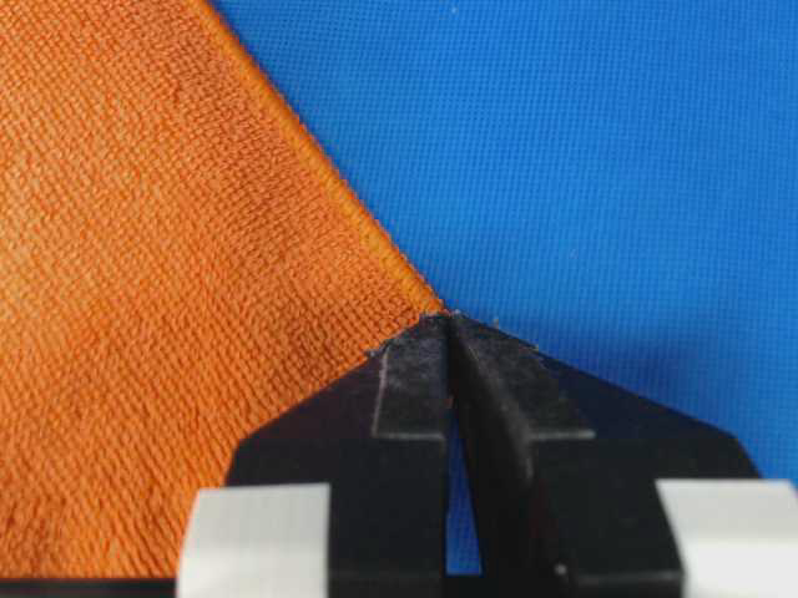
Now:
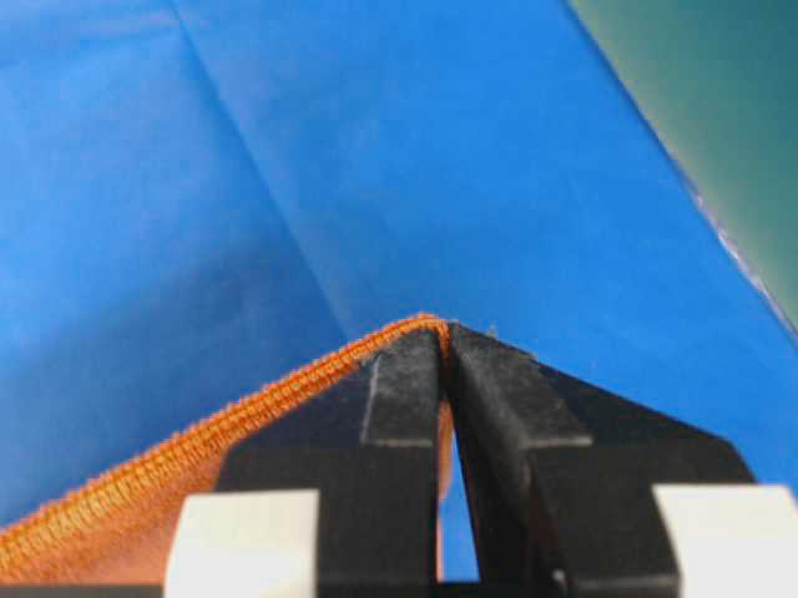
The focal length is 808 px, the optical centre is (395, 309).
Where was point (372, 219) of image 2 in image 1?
out of view
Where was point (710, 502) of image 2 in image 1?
on the gripper
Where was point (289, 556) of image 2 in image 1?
on the gripper
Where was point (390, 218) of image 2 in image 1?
out of view
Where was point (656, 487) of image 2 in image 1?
on the gripper
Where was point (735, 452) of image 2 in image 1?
on the gripper
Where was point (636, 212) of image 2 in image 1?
out of view
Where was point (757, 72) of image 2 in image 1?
out of view
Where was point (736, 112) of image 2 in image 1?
out of view
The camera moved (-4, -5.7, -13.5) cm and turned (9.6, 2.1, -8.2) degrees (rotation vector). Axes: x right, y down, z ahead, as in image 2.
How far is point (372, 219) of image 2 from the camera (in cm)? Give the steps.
Same point in image 1: out of view, so can't triangulate
Estimated depth ≈ 32.6 cm
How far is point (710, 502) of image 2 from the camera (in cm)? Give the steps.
Same point in image 1: it moves with the camera, so can't triangulate
Estimated depth ≈ 7.7 cm
